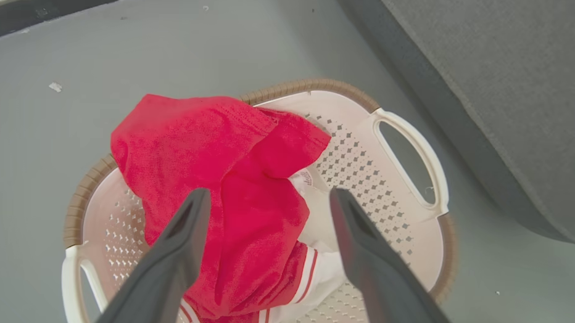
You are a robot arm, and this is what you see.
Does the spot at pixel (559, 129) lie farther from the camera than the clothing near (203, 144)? yes
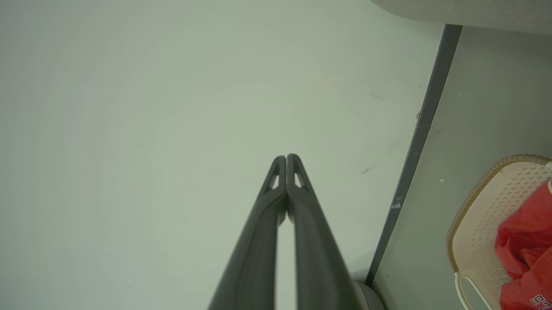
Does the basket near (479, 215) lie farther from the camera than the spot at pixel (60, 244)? no
